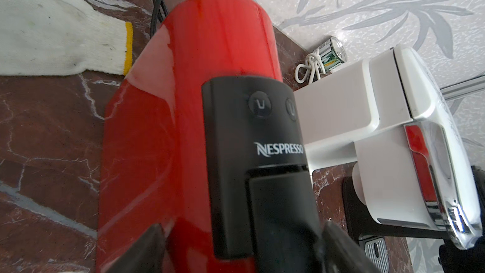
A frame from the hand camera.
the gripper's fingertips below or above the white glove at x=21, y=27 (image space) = below
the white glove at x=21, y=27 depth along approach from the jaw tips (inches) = 6.2
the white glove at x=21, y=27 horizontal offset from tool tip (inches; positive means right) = -8.6
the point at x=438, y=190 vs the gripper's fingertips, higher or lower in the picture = higher
